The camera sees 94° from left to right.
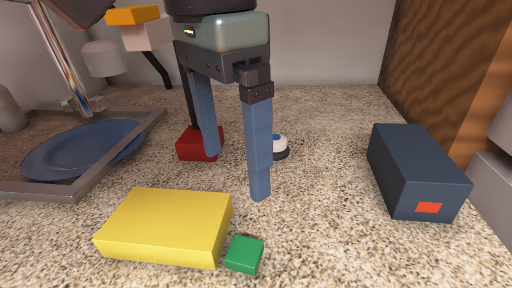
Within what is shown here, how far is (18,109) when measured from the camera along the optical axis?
2.410ft

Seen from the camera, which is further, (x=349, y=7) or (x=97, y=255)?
(x=349, y=7)

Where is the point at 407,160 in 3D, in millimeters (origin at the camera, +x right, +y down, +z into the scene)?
(246, 27, 387)

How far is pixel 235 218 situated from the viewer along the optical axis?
0.414m

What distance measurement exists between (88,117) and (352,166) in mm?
809

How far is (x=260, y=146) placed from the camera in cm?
17.9

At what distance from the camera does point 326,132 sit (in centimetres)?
63.5

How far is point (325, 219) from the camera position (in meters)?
0.402

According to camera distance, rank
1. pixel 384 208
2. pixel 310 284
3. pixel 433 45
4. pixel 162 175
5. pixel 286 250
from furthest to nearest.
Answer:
1. pixel 433 45
2. pixel 162 175
3. pixel 384 208
4. pixel 286 250
5. pixel 310 284

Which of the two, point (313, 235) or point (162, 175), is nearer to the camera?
point (313, 235)

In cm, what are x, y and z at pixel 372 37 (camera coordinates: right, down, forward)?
(40.0, -36.6, 81.8)

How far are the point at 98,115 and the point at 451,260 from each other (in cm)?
96.5

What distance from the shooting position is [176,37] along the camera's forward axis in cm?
19.2

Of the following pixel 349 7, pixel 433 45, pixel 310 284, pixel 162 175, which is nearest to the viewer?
pixel 310 284

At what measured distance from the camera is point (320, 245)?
0.363 meters

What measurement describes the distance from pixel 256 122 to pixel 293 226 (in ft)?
0.919

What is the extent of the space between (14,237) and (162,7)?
2.620 ft

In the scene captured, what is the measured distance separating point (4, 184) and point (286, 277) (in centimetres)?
59.5

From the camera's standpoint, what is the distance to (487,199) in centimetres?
46.5

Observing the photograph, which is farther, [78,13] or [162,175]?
[162,175]

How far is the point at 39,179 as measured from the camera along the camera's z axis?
50.7cm

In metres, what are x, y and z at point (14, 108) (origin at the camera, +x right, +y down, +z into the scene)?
(-0.732, -0.108, 0.722)

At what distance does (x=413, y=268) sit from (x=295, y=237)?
0.163m
